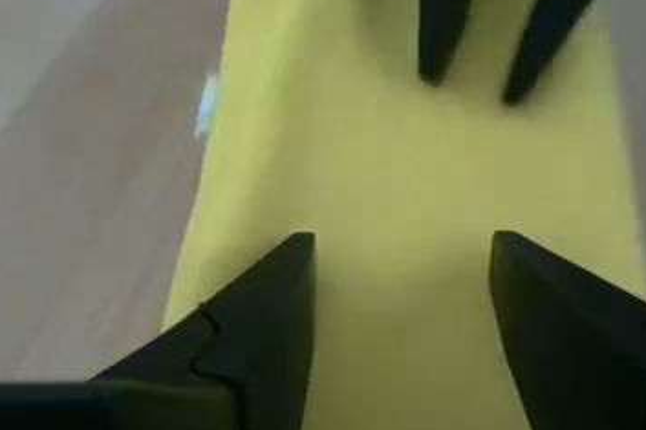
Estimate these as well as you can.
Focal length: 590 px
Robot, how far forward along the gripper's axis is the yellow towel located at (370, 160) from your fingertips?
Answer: About 0.033 m.
